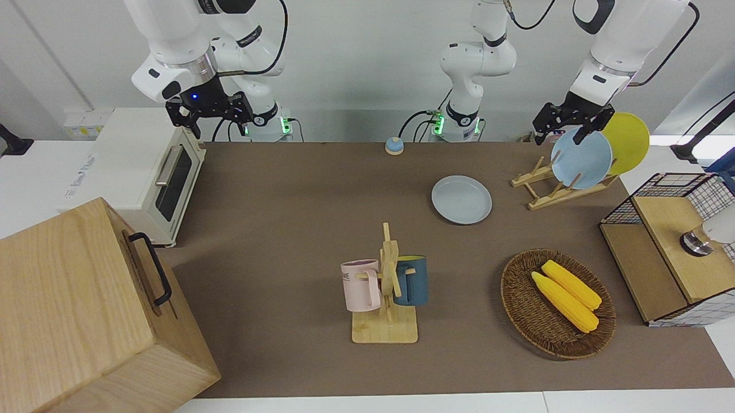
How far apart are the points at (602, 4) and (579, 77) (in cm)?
11.3
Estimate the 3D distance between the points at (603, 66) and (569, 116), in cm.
12.9
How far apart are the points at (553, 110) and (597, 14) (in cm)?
17.5
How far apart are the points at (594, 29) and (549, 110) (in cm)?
15.5
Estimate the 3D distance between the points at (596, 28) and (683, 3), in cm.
11.4
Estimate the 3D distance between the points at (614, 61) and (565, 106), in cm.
12.5
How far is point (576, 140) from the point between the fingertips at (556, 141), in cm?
4.3
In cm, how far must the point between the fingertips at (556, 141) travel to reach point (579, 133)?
4.8
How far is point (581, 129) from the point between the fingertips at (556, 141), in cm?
5.5
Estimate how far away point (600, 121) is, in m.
0.748
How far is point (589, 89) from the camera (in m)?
0.610
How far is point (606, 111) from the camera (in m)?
0.725
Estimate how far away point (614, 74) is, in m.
0.608
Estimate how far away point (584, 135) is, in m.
0.778
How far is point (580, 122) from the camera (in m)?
0.742
